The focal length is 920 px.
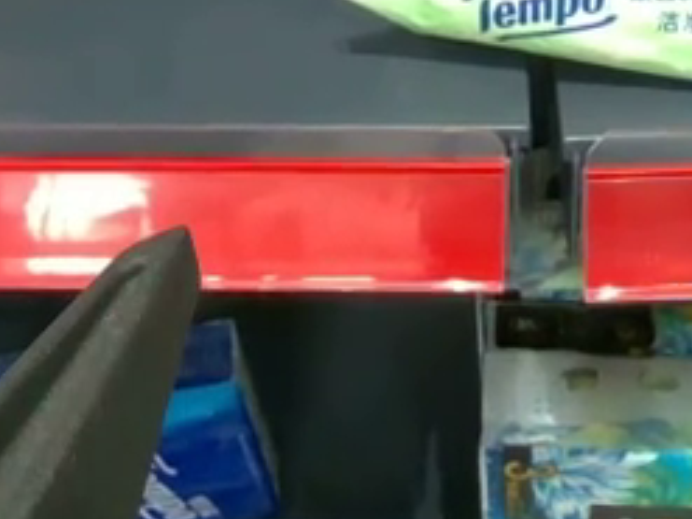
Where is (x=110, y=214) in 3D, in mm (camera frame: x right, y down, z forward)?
(-67, -13, 278)

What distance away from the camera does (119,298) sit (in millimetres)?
110

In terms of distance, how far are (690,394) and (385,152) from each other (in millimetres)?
261

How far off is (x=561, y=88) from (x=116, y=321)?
7.92 inches

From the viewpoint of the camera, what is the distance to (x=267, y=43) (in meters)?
0.301

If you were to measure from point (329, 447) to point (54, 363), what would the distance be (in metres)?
0.599

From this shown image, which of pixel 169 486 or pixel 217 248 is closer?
pixel 217 248

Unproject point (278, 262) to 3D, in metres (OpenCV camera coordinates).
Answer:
(-0.019, 0.001, 0.276)

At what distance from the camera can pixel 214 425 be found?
58.8cm

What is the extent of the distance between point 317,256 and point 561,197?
7.4cm

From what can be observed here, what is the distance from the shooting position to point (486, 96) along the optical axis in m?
0.273

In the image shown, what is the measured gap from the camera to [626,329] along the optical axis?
47.5 centimetres

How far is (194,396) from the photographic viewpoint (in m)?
0.589

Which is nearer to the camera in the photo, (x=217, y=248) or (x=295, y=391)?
(x=217, y=248)

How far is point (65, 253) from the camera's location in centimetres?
28.3

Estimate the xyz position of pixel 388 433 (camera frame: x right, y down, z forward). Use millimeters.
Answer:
(33, 130, 683)

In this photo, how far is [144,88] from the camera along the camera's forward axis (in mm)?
293

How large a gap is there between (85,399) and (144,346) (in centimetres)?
1.5

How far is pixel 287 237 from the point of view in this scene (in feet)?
0.896

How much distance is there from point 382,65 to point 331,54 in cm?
1.8
